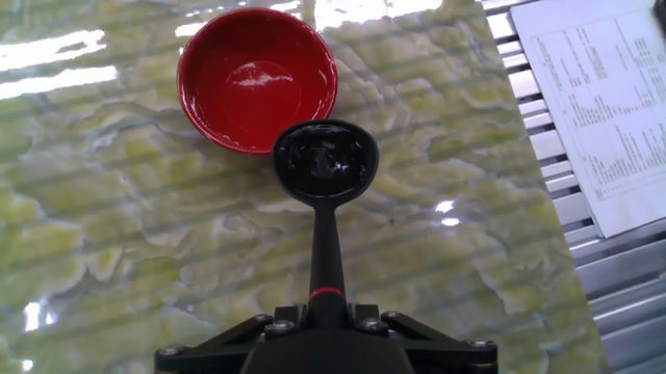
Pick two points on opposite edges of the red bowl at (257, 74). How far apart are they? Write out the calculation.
True size ≈ 16.2 cm
Edges: (189, 119), (320, 36)
Apparent size = √((320 − 189)² + (119 − 36)²) = 155 px
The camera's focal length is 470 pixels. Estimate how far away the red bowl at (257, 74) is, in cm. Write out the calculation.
Depth = focal length × true size ÷ apparent size = 470 × 16.2 ÷ 155 = 49.1 cm
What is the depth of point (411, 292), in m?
0.506
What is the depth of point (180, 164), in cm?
50.9
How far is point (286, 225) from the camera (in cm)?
50.7
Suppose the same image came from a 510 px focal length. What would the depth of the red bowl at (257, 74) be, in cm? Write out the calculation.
Depth = focal length × true size ÷ apparent size = 510 × 16.2 ÷ 155 = 53.3 cm
